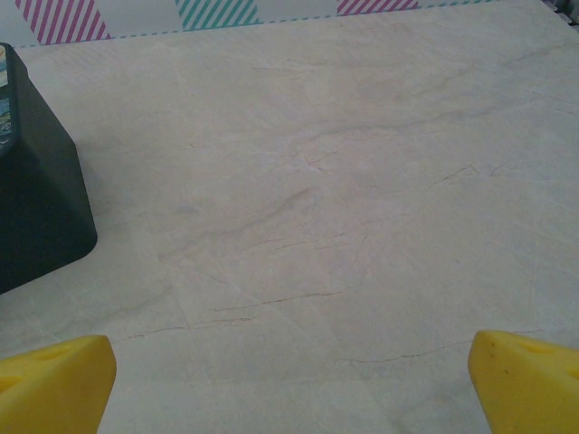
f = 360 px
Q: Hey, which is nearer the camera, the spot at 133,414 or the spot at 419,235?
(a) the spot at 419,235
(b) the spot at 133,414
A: b
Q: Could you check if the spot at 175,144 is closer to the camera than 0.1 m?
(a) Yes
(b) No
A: b
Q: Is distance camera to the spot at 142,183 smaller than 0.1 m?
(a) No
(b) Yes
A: a
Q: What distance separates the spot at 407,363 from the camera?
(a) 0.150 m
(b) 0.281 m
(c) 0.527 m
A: a
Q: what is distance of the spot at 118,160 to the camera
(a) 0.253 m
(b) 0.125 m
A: a
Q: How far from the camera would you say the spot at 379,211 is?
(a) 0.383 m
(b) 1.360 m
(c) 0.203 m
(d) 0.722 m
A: c
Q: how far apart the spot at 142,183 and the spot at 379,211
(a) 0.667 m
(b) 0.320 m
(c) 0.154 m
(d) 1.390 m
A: c
